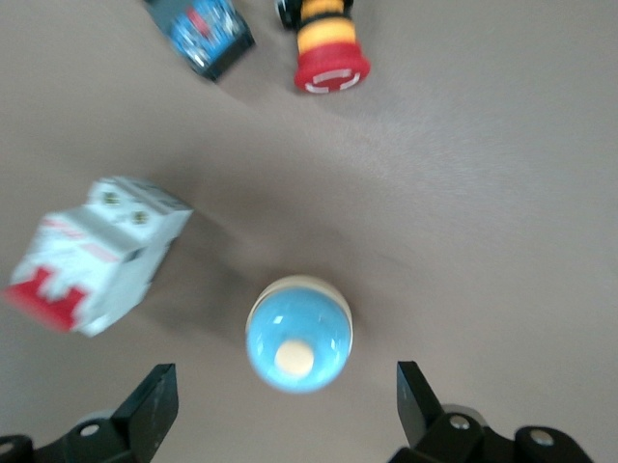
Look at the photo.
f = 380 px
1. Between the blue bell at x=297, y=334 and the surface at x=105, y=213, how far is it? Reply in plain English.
The straight-line distance between the surface at x=105, y=213 and the blue bell at x=297, y=334 is 11.3 cm.
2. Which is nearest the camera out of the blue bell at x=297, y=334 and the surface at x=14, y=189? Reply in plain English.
Looking at the blue bell at x=297, y=334 and the surface at x=14, y=189, what sits nearer the lens is the blue bell at x=297, y=334.
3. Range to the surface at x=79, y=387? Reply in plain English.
The camera is separated from the surface at x=79, y=387 by 25.3 cm.
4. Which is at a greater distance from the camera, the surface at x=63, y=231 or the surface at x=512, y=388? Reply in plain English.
From the camera's viewpoint, the farther of the surface at x=63, y=231 and the surface at x=512, y=388 is the surface at x=512, y=388.
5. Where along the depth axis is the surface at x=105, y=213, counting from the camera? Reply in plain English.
From the viewpoint of this photo, the surface at x=105, y=213 is 18.2 cm away.
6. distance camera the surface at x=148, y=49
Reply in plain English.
The distance between the lens and the surface at x=148, y=49 is 20.7 cm.
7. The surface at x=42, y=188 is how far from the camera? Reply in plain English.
Along the camera's viewing axis, the surface at x=42, y=188 is 22.6 cm out.
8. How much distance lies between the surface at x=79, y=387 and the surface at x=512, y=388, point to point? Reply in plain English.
The 3D distance between the surface at x=79, y=387 and the surface at x=512, y=388 comes to 28.4 cm.
